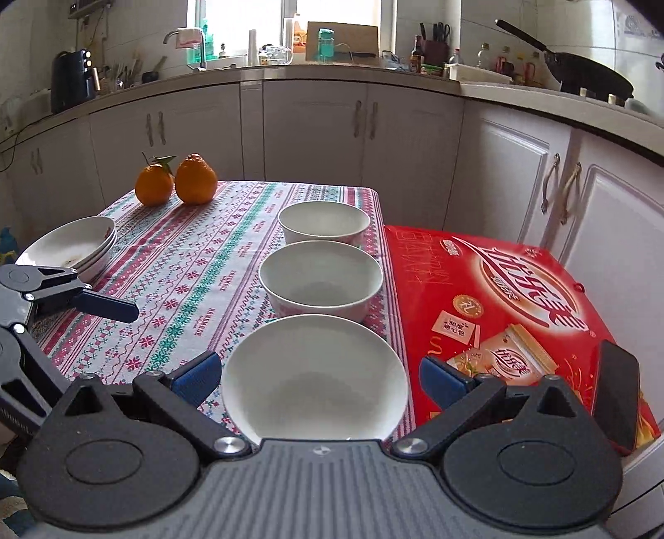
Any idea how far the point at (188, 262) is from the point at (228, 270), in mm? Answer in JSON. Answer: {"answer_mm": 63}
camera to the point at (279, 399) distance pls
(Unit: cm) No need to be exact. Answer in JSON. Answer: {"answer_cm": 21}
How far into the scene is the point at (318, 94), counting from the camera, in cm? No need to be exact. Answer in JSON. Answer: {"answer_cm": 96}
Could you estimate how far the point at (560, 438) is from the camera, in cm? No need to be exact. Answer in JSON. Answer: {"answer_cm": 5}
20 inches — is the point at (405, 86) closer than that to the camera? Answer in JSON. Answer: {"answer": false}
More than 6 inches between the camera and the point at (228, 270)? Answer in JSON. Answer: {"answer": true}
